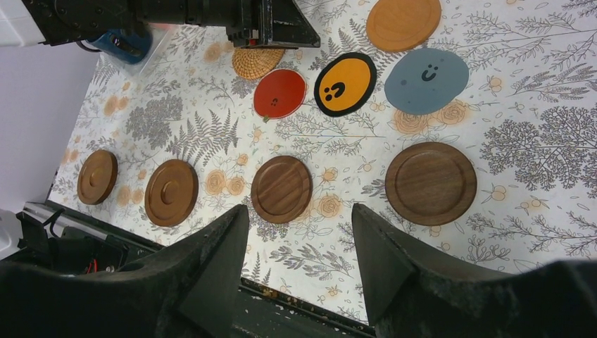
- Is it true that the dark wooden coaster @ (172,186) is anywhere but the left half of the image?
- No
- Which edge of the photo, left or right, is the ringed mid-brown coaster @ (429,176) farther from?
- Left
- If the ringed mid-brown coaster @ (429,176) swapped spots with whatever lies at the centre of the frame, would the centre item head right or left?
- Right
